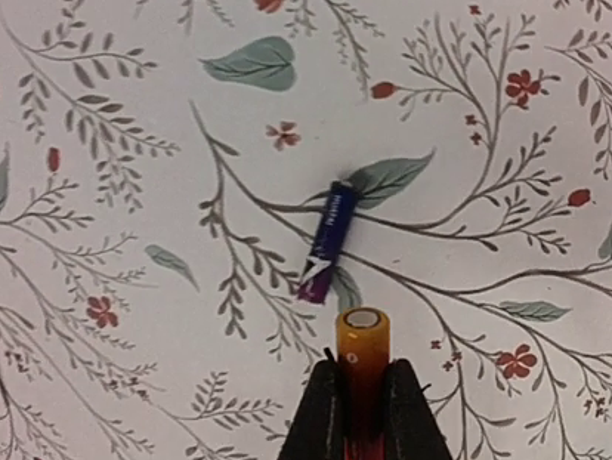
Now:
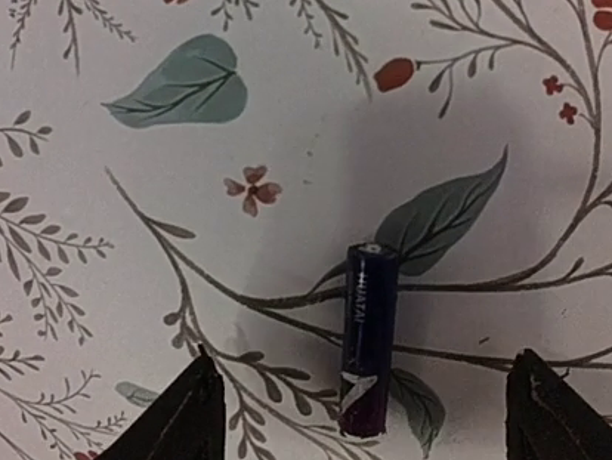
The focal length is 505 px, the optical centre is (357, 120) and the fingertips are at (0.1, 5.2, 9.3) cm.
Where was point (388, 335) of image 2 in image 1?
[341, 241]
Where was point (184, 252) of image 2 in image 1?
[228, 163]
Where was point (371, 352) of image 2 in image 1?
[332, 245]
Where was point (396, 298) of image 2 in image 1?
[351, 220]
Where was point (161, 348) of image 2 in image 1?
[191, 224]
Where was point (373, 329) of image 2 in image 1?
[335, 232]
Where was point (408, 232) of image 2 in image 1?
[367, 182]
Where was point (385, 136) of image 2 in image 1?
[368, 124]
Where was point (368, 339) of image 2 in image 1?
[331, 237]
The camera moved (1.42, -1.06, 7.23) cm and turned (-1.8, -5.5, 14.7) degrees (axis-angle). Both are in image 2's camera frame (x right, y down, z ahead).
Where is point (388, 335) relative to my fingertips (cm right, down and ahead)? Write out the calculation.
In image 1: (341, 241)
Lens distortion: too large to triangulate
Depth by eye ≈ 9.3 cm
Right of the camera ≈ 0.6 cm
Down from the camera ≈ 4.2 cm
Offset = (right, down, depth) - fingertips = (0.6, 4.2, 9.3) - (0.1, 5.2, 9.3) = (0.5, -1.0, 0.0) cm
If I closed now, would that point be between the fingertips? yes
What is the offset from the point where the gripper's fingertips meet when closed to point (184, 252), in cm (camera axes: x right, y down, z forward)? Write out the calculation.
In image 1: (228, 163)
Lens distortion: significant, but it mostly cancels in the depth
Without the rotation = (228, 163) rotated by (1.8, 5.5, -14.7) degrees = (291, 171)
Parallax in x = 291 - 184 = 107 px
Pixels from centre = 291 - 357 = -66 px
Depth = (focal length * move right - pixels from centre * move ahead) / parallax = (505 * 1.42 - (-66) * 7.23) / 107 = (717.1 - (-477.18)) / 107 = 1194.28 / 107 = 11.2 cm
Right of the camera ≈ -4.1 cm
Down from the camera ≈ 3.1 cm
Offset = (right, down, depth) - fingertips = (-4.1, 3.1, 11.2) - (0.1, 5.2, 9.3) = (-4.2, -2.1, 1.9) cm
If I closed now, would that point be between the fingertips? no
